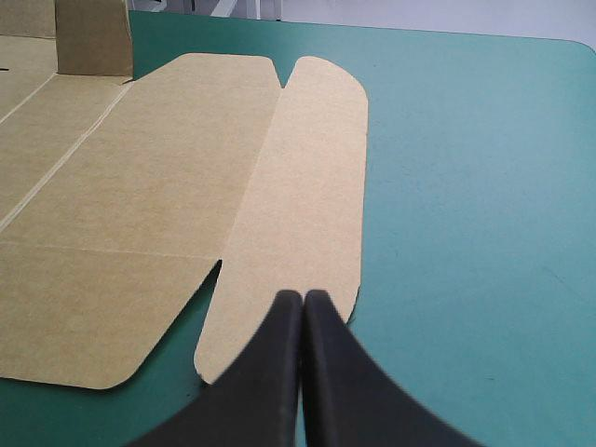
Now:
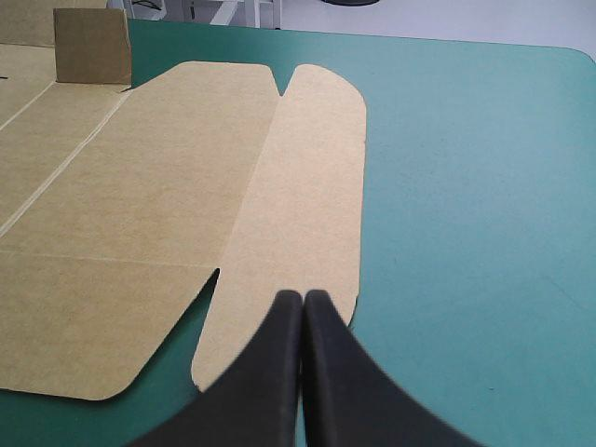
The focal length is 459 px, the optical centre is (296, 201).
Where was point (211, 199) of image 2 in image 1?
[213, 191]
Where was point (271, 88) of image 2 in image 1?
[272, 80]
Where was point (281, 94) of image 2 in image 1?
[283, 86]
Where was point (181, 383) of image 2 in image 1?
[184, 372]
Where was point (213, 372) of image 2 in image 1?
[216, 363]
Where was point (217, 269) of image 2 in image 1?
[219, 260]
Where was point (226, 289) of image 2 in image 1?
[229, 280]
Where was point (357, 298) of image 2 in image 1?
[358, 289]
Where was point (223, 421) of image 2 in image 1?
on the gripper
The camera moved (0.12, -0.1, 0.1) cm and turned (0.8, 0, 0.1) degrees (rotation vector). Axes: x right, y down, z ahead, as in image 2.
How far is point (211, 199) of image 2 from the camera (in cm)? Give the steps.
In image 1: (213, 191)
Lens distortion: small
Corrected for the turn = (213, 191) rotated by (-0.8, 0, -0.1) degrees = (213, 198)
Shift in x = 213 - 211 = 2 px, too small to triangulate
Depth ≈ 35.2 cm
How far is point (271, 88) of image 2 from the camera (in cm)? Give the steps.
In image 1: (272, 80)
Lens distortion: small
Corrected for the turn = (272, 80) rotated by (-0.8, 0, -0.1) degrees = (272, 87)
Shift in x = 272 - 271 = 1 px, too small to triangulate
Depth ≈ 49.3 cm
